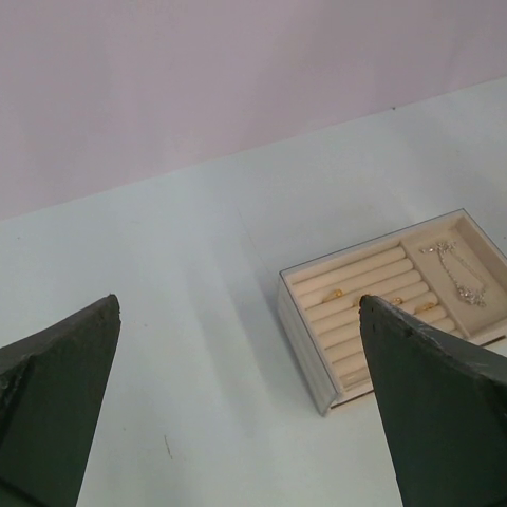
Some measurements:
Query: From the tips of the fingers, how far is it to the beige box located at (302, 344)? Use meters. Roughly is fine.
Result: Distance is 0.31 m.
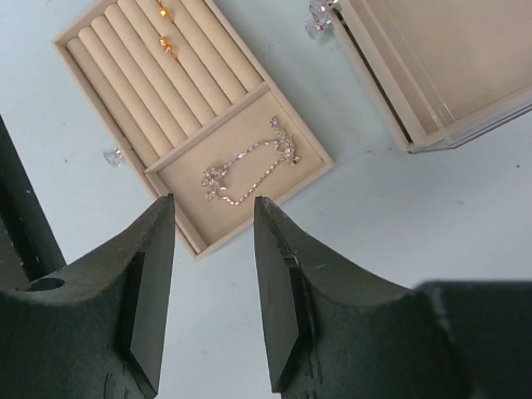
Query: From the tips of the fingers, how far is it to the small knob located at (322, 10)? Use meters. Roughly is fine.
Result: Distance is 0.20 m.
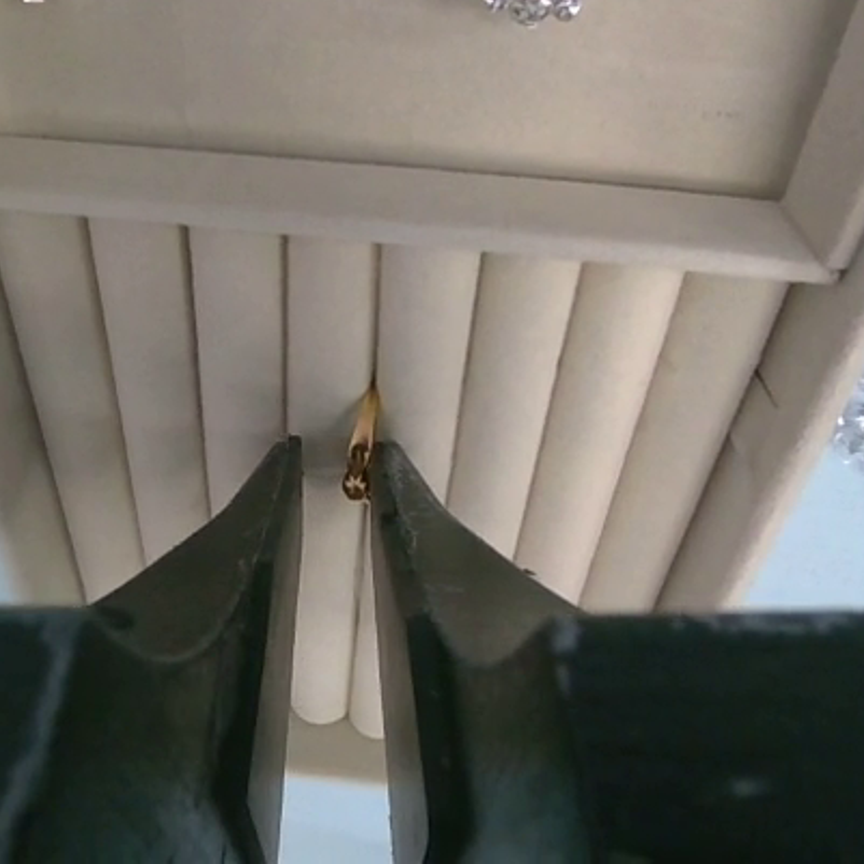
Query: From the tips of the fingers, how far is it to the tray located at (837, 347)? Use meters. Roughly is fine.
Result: Distance is 0.08 m.
